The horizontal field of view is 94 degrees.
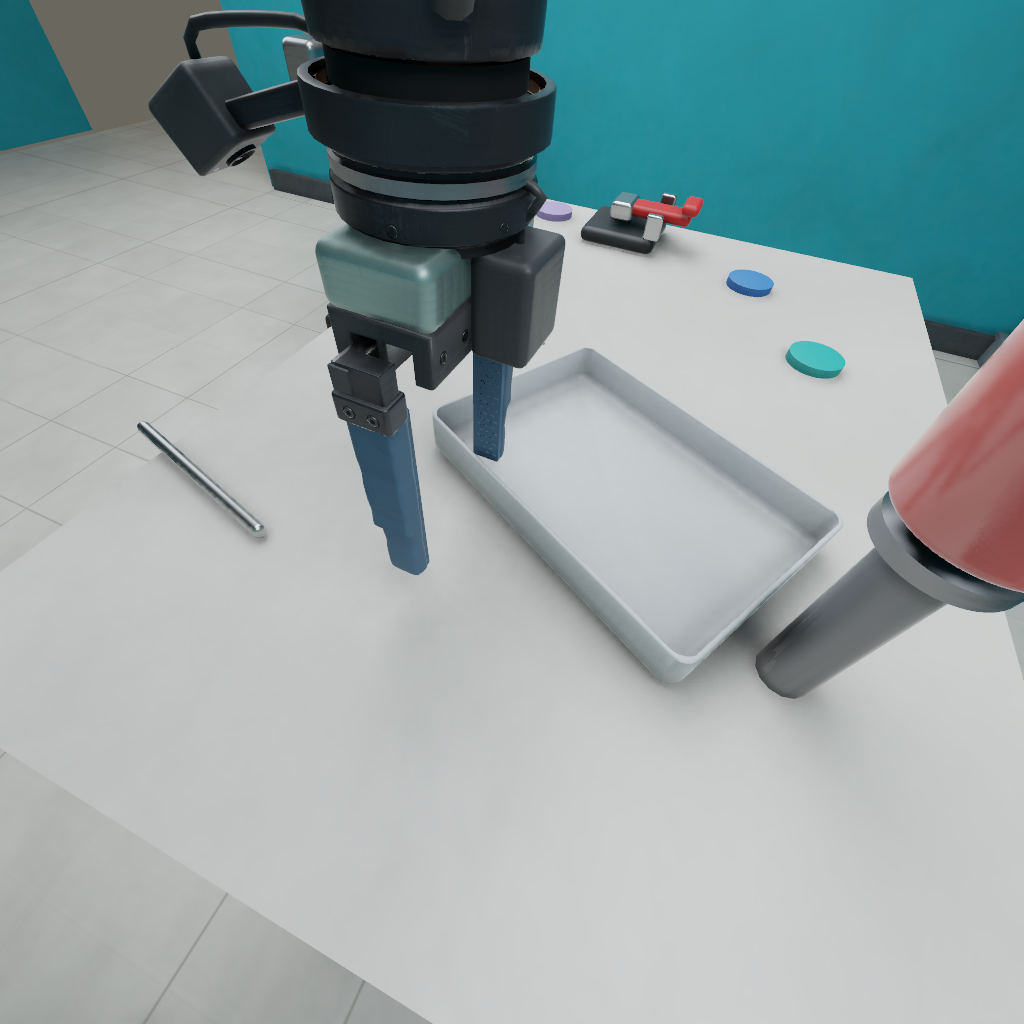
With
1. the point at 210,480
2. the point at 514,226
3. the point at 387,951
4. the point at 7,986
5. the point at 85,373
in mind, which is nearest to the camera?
the point at 514,226

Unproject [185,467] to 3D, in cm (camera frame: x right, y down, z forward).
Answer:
(-20.5, -2.8, 30.0)

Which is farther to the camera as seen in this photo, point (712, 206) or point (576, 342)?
point (712, 206)

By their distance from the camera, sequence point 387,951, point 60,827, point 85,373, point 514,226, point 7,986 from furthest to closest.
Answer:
point 85,373, point 60,827, point 7,986, point 387,951, point 514,226

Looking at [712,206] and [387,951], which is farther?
[712,206]

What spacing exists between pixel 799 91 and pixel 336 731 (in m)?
2.79

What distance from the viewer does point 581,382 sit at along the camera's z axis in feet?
1.29

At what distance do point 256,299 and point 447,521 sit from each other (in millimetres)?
2511

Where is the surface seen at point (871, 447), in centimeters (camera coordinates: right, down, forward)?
(27.5, -4.9, 36.7)

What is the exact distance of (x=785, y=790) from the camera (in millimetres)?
212

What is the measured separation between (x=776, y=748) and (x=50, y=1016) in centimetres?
127.3

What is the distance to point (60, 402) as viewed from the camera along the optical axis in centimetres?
173.5

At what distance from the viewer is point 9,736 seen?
0.682 ft

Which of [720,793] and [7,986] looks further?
[7,986]

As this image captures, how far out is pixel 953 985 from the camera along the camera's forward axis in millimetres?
175

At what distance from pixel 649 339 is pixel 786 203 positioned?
244.6 cm

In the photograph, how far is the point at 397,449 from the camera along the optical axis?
0.560ft

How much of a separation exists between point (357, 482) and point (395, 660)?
0.13 metres

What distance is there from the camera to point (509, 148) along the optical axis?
0.12m

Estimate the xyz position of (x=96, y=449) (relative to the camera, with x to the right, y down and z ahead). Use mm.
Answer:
(-1388, -209, 1598)

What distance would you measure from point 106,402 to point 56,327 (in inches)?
25.76

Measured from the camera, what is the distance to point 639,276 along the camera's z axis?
1.743ft

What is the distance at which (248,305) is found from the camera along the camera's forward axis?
2233mm
